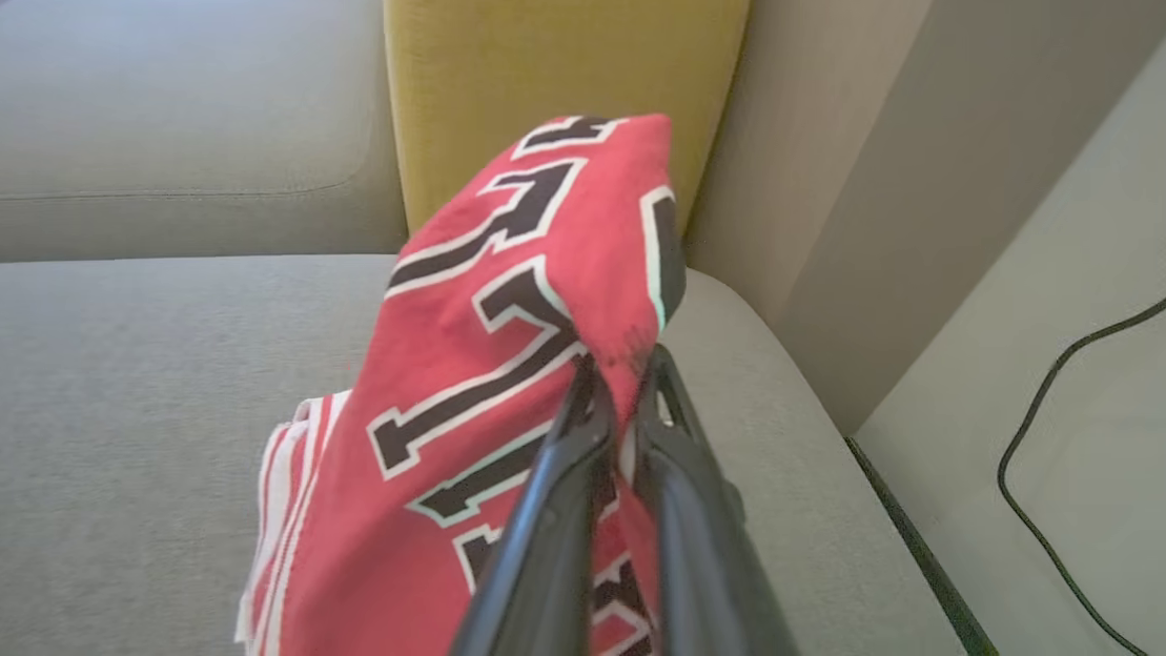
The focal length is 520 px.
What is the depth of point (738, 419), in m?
0.35
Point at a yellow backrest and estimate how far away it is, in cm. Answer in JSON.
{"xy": [570, 0], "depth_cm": 39.7}
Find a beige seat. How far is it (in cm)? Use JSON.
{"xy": [168, 95], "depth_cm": 52.6}
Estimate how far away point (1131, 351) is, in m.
0.44
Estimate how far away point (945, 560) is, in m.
0.62
